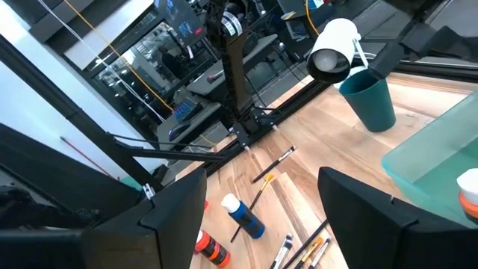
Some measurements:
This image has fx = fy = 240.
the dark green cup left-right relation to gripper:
right
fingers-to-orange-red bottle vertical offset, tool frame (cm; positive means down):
29.0
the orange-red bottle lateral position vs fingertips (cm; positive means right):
-7.1
